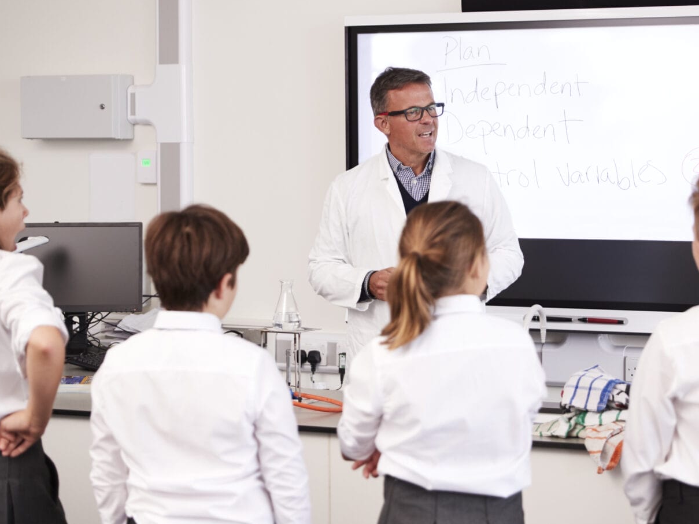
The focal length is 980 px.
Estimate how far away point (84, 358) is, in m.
3.395
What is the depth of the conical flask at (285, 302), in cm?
311.1
